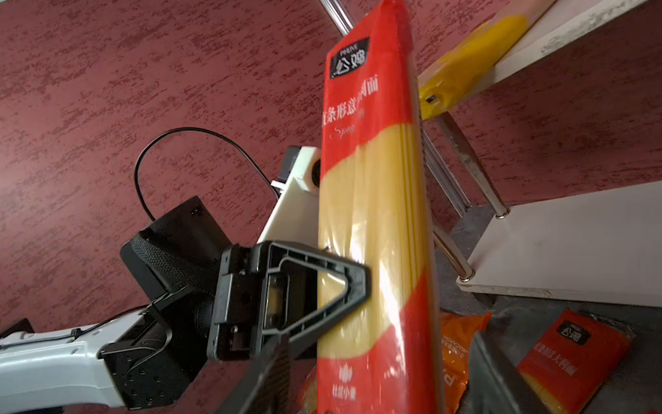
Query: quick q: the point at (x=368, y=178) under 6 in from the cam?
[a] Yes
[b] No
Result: [b]
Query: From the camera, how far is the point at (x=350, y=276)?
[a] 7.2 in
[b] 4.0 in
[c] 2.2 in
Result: [a]
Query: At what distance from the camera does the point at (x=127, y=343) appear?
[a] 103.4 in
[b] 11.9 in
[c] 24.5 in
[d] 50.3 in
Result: [b]
